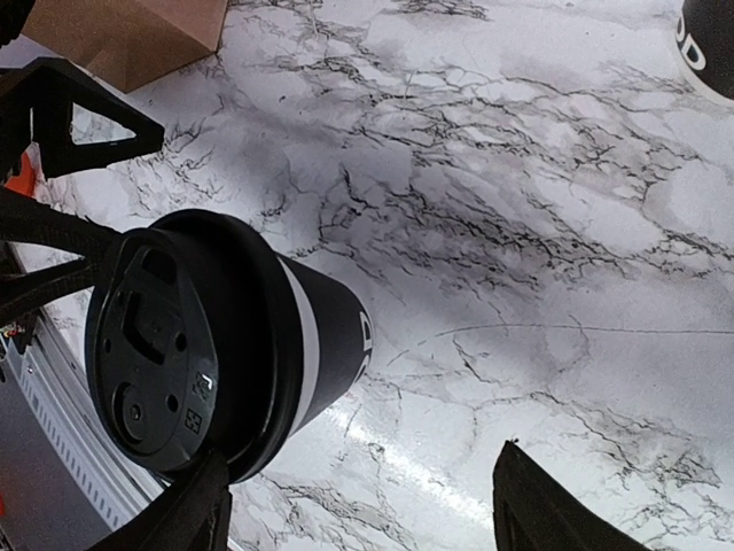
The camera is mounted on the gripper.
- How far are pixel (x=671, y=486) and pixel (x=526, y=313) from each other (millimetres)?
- About 132 mm apart.
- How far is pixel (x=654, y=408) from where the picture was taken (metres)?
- 0.154 m.
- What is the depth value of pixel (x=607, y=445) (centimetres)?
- It's about 16.0 cm away.
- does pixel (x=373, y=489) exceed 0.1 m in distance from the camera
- Yes.
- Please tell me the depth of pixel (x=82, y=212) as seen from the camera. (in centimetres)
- Close to 31.3 cm.
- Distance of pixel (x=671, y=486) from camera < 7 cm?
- No.
